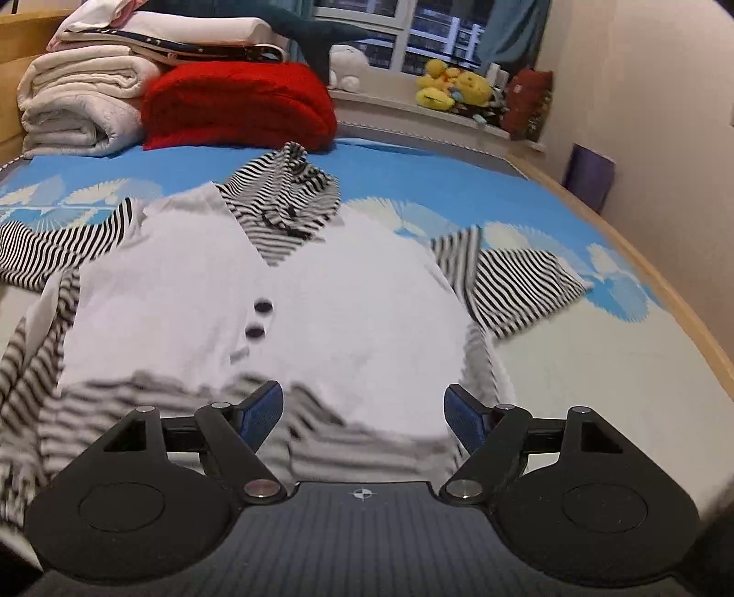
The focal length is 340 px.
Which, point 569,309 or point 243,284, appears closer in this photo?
point 243,284

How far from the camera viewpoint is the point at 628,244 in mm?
748

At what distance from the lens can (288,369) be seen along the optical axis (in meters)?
0.288

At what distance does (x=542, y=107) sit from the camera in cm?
119.4

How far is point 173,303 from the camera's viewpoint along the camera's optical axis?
34.3cm

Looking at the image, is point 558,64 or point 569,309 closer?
point 569,309

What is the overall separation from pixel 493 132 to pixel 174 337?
1.502m

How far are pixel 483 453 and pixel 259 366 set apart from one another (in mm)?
243

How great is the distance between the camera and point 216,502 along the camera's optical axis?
0.164 feet

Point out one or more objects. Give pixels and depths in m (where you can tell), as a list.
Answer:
- bed sheet (596,367): 0.394 m
- red blanket (239,106): 0.758 m
- wooden bed rail (678,299)

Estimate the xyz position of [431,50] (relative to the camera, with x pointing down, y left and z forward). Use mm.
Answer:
(-1656, -426, 1724)

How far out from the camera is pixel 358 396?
29.8 centimetres

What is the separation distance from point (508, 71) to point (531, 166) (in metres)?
0.772

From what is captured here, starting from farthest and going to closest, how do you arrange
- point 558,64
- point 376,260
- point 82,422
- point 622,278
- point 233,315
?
point 558,64 > point 622,278 > point 376,260 > point 233,315 > point 82,422

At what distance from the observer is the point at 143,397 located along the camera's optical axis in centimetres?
23.2

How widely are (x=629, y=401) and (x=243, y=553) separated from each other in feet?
1.626

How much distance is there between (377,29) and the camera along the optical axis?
163.1 cm

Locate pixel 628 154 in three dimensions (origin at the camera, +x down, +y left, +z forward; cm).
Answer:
(-63.1, -108.4, 100.2)
